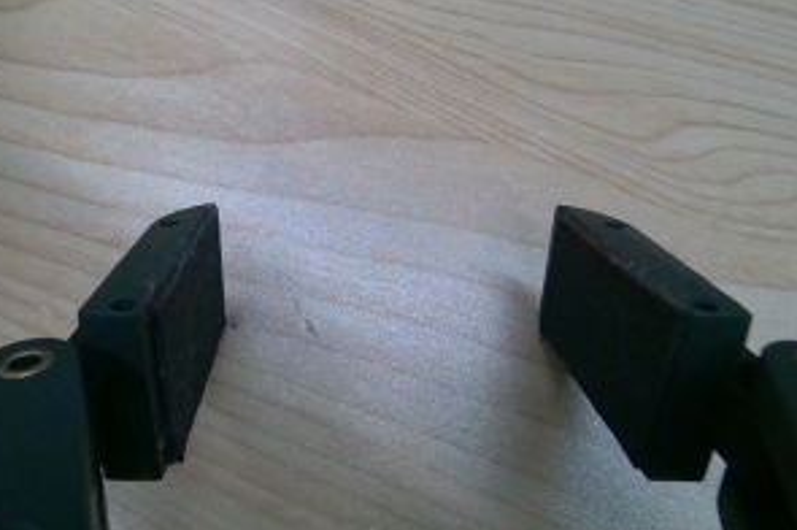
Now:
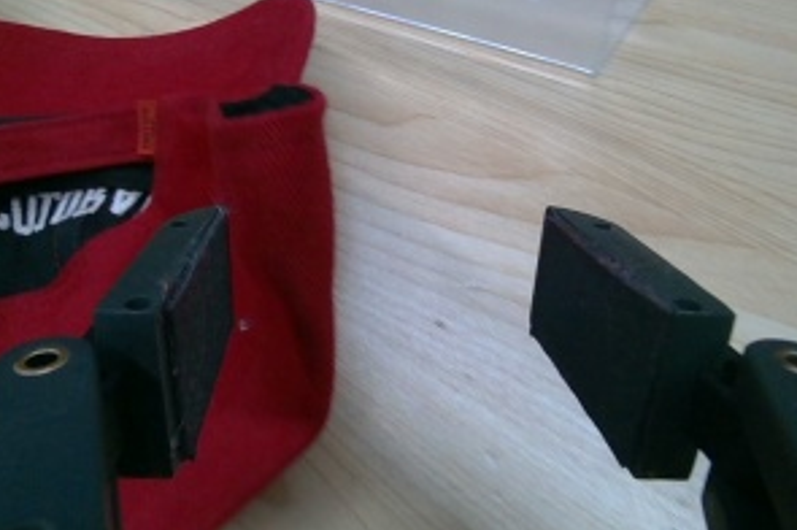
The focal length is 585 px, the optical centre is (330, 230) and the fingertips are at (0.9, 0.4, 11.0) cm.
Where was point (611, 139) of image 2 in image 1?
[318, 8]
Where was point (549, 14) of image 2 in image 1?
out of view
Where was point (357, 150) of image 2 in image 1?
out of view
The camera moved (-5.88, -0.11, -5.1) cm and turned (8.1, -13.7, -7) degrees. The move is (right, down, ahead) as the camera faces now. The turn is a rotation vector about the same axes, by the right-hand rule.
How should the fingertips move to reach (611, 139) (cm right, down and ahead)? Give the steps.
Same point in image 1: (318, 8)
Lens distortion: small
With the camera's turn undone = (318, 8) rotated by (-8.1, 13.7, 7) degrees = (479, 102)
Parallax in x = 479 − 611 = -132 px
Pixels from centre = 479 − 330 = 149 px
Depth = (focal length × move right − pixels from centre × move ahead) / parallax = (585 × (-5.88) − 149 × (-5.1)) / (-132) = (-3439.8 − (-759.9)) / (-132) = -2679.9 / (-132) = 20.3 cm
Right of the camera = (x − centre x) × depth / focal length = (611 − 330) × 20.3 / 585 = 9.8 cm
Down from the camera = (y − centre y) × depth / focal length = (139 − 230) × 20.3 / 585 = -3.2 cm
Offset = (right, down, depth) − fingertips = (9.8, -3.2, 20.3) − (0.9, 0.4, 11.0) = (8.9, -3.6, 9.3) cm
Is that point where the fingertips would close? no
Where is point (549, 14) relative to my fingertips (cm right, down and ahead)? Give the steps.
Same point in image 1: out of view, so can't triangulate
Depth by eye ≈ 21.1 cm
Right of the camera = (x − centre x) × depth / focal length = (549 − 330) × 21.1 / 585 = 7.9 cm
Down from the camera = (y − centre y) × depth / focal length = (14 − 230) × 21.1 / 585 = -7.8 cm
Offset = (right, down, depth) − fingertips = (7.9, -7.8, 21.1) − (0.9, 0.4, 11.0) = (7.0, -8.2, 10.1) cm
Is that point where the fingertips would close? no
